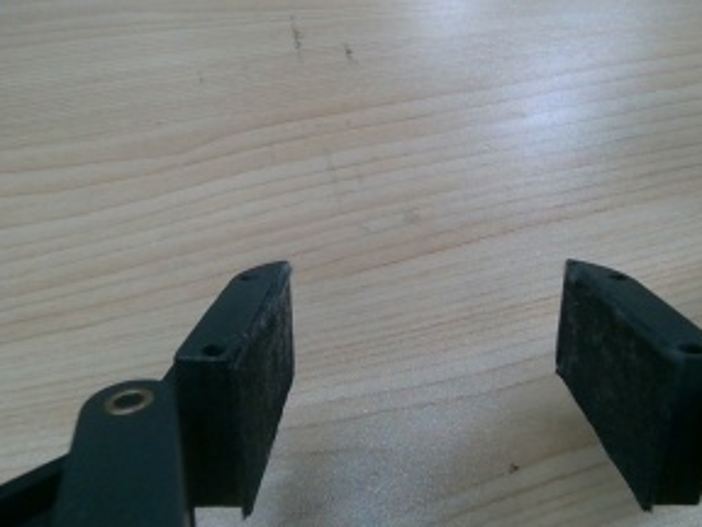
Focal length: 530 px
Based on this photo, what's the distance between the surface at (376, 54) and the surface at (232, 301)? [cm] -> That's roughly 18 cm.
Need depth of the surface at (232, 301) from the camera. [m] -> I'd say 0.09 m.
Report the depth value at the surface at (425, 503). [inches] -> Roughly 5 in.
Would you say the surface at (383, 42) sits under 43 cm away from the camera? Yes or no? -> Yes.
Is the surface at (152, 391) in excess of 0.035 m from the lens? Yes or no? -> Yes.
